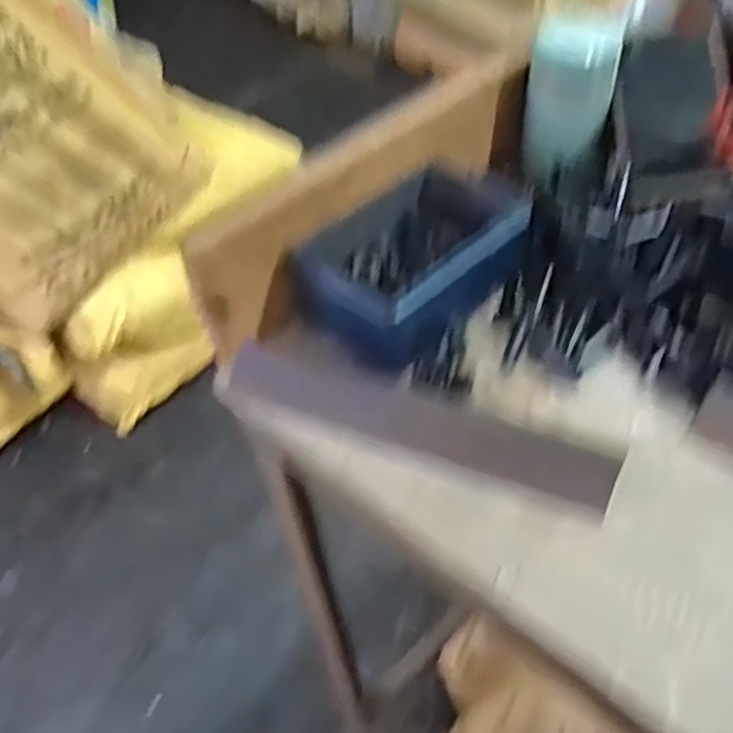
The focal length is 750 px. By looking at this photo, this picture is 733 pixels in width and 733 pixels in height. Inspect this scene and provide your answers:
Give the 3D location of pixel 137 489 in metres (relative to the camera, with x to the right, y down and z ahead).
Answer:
(-0.452, 0.243, 1.473)

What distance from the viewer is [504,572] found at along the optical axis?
1.261 feet

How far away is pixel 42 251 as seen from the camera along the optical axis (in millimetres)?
1376

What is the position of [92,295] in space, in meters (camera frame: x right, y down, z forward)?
(-0.546, -0.142, 1.488)

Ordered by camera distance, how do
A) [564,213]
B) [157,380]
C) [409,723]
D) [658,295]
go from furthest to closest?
[157,380] → [409,723] → [564,213] → [658,295]

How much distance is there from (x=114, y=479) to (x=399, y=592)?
2.157 ft

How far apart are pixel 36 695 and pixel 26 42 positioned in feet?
3.484

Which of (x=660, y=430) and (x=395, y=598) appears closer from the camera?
(x=660, y=430)

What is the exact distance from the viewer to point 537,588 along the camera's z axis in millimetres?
377

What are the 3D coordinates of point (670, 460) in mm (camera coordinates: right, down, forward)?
(170, 53, 418)

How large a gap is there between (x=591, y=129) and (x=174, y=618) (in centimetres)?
104.8

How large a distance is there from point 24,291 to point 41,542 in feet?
1.567

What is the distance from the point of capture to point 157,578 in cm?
133.2

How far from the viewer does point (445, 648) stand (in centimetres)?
112.5

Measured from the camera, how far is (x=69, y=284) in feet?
4.719

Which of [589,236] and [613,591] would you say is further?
[589,236]

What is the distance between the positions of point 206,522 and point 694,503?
1.094m

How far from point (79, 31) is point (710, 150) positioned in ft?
4.483

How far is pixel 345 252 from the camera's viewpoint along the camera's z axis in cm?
51.1

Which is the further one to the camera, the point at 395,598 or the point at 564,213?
the point at 395,598

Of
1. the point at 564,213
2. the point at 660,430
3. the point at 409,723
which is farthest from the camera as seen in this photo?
the point at 409,723

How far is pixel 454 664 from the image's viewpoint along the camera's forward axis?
1121 mm

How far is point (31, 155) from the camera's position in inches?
50.29
